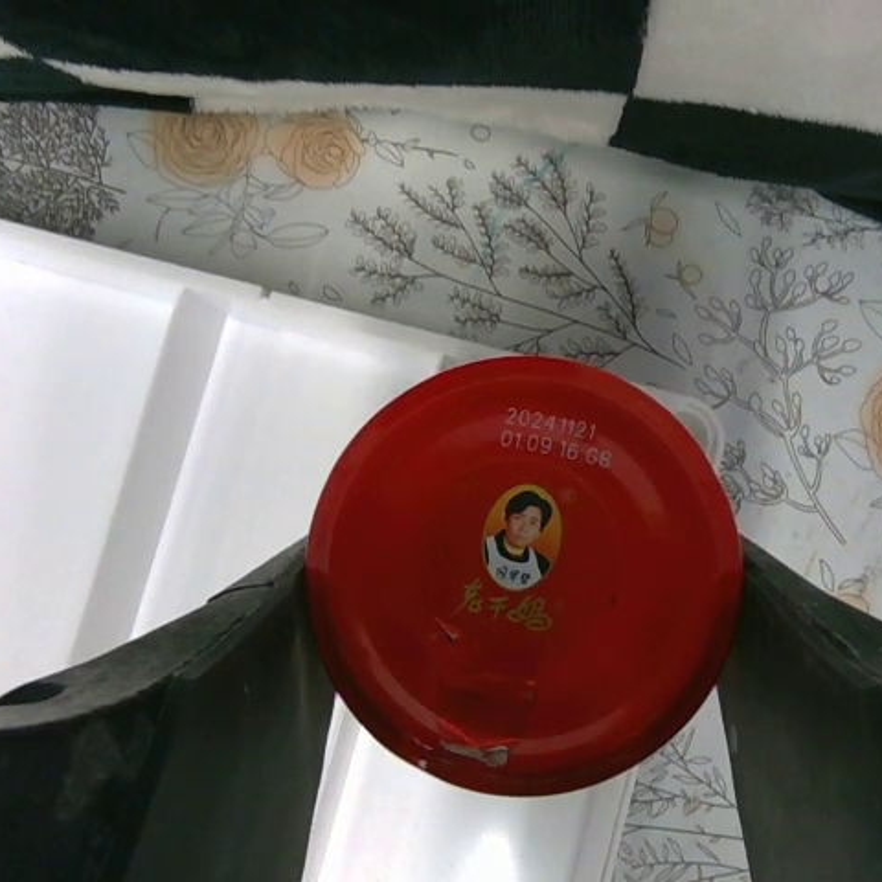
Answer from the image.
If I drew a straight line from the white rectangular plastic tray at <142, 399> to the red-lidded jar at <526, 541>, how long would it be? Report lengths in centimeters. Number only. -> 19.9
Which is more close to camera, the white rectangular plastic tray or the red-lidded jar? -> red-lidded jar
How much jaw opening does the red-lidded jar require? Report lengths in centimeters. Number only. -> 6.4
